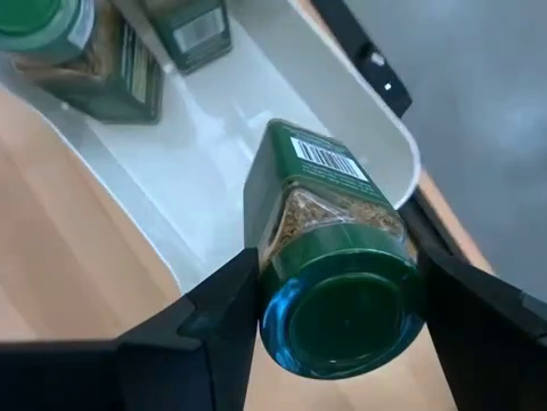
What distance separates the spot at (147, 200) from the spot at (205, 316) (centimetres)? 19.9 cm
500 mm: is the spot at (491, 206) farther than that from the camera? yes
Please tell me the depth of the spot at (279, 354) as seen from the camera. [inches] 3.6 in
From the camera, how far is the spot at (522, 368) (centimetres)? 5.7 cm
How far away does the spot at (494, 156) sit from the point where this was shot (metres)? 1.076 m
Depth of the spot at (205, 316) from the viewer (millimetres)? 67 mm
